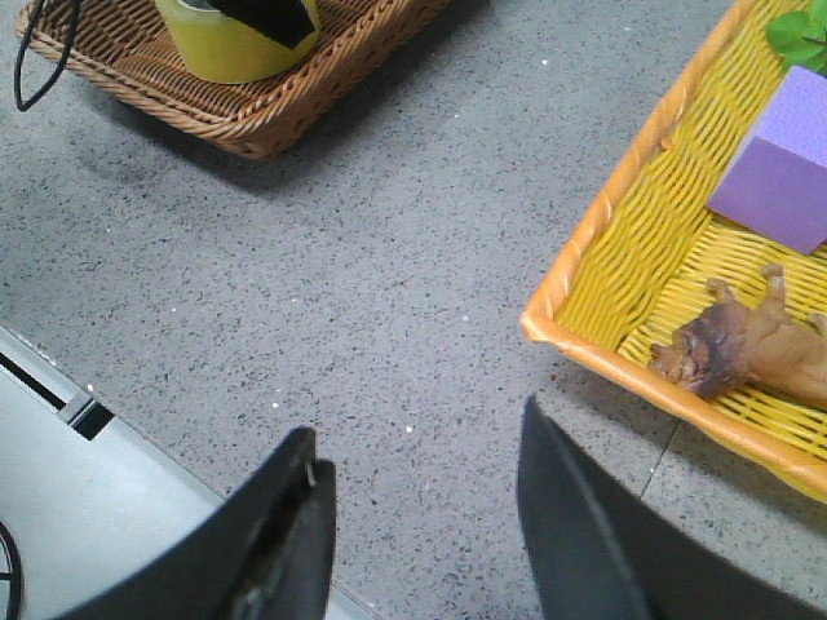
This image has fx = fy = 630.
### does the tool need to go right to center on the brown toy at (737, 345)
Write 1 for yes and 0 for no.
1

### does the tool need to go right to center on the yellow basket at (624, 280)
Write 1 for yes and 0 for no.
1

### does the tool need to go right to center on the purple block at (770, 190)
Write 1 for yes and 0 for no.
1

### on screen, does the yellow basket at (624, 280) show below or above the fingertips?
Above.

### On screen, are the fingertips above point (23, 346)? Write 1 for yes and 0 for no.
0.

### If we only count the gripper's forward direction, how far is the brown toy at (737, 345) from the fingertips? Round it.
Approx. 16 centimeters.

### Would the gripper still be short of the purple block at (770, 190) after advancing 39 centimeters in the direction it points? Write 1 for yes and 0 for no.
0

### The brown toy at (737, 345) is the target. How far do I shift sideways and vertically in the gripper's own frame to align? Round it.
14 centimeters right, 5 centimeters down.

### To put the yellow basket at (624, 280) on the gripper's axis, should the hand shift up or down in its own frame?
Down.

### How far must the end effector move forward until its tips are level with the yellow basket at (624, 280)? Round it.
Approx. 20 centimeters.

